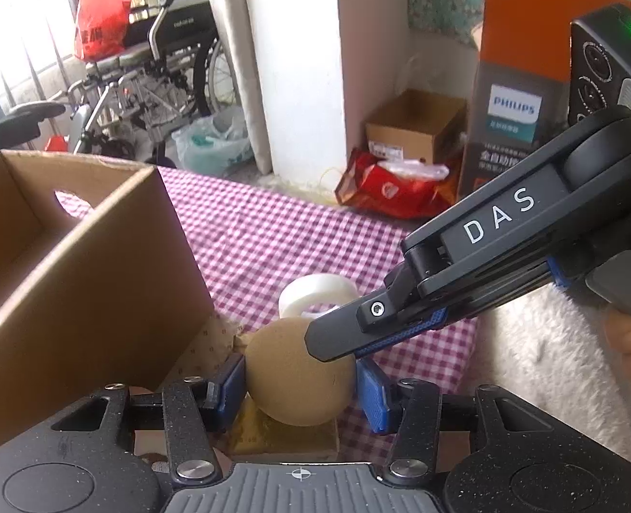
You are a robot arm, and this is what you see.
Find which of the white tape roll at (316, 295) and the purple-and-white checked cloth at (283, 233) lies farther from the camera. Format: JSON
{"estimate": "purple-and-white checked cloth"}
Find which of pixel (167, 208) and the tan foam ball at (299, 372) lies farther from the camera. Format: JSON
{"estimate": "pixel (167, 208)"}
Find which of pixel (144, 182) and the open cardboard box at (61, 271) lies farther from the camera. Format: JSON
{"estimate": "pixel (144, 182)"}
Find which of the yellowish flat packet at (287, 437) and pixel (201, 164) lies farther from the camera. Format: JSON
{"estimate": "pixel (201, 164)"}
Find which of pixel (249, 75) and pixel (512, 24) lies farther from the camera. Format: JSON
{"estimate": "pixel (249, 75)"}
Find which of pixel (249, 226) and pixel (18, 433) lies farther from the camera. Format: JSON
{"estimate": "pixel (249, 226)"}
For the log: distance between the tan foam ball at (299, 372) and pixel (18, 433) (cm)? Format: JSON
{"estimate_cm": 13.2}
Please estimate how far the open cardboard box at (61, 271) lies from the purple-and-white checked cloth at (283, 233). Measure in cm. Format: JSON
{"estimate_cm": 19.3}
